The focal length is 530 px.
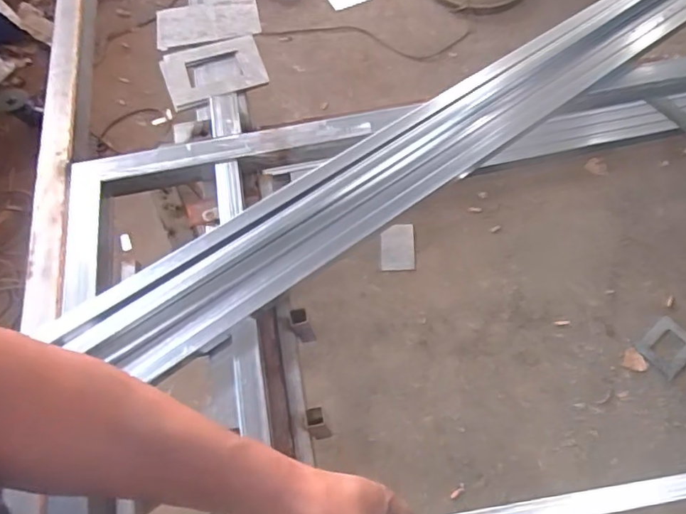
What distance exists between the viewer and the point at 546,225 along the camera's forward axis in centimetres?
170.1

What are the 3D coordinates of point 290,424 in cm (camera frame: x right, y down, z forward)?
(-5.7, 18.9, 61.5)

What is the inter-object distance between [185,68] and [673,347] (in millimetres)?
1436

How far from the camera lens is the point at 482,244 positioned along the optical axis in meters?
1.679

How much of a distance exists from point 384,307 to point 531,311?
439 millimetres

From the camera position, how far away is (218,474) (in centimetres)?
40.5

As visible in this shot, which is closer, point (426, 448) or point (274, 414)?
point (274, 414)

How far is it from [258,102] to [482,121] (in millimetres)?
1526

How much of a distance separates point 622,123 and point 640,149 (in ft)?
0.378

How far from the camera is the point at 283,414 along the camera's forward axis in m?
0.623

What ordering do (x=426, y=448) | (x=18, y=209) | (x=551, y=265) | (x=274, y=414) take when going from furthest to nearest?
(x=18, y=209)
(x=551, y=265)
(x=426, y=448)
(x=274, y=414)

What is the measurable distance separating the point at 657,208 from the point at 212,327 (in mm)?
1610

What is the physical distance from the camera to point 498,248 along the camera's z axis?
1670mm

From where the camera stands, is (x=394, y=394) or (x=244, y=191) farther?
(x=394, y=394)

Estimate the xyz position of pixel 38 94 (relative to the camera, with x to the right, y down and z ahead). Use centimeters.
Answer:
(-118.3, -64.1, 222.0)

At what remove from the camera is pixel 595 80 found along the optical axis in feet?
2.557

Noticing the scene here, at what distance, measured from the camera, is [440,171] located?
2.291 ft

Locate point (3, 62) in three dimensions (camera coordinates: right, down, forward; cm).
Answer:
(-136.5, -79.3, 231.1)

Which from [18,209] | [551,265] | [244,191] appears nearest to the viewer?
[244,191]

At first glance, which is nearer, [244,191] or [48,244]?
[48,244]

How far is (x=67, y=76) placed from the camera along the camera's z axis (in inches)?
34.85

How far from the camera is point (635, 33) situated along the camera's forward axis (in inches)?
32.01

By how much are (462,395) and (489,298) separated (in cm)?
31.7
